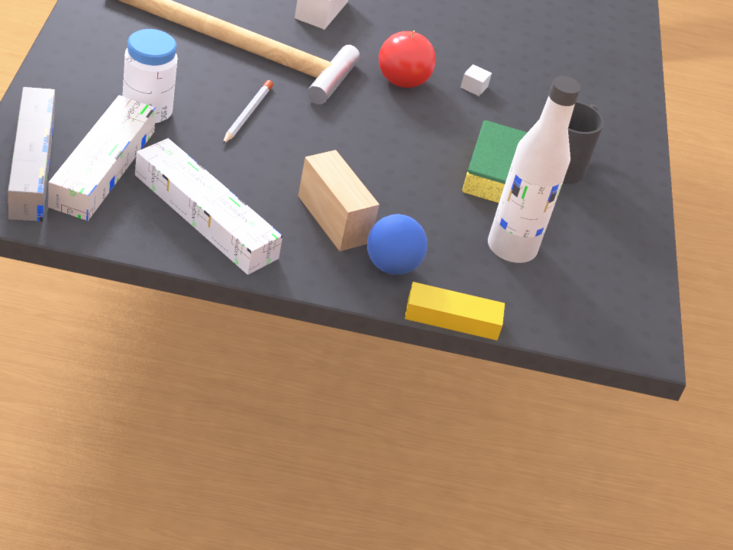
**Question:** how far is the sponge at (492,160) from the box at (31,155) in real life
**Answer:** 0.54 m

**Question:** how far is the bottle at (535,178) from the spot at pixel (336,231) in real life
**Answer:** 0.23 m

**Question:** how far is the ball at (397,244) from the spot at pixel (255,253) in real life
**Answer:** 0.15 m

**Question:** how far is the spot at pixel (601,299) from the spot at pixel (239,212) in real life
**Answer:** 0.42 m

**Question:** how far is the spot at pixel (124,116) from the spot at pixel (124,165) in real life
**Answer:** 0.06 m

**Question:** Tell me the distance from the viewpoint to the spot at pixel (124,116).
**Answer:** 1.55 m

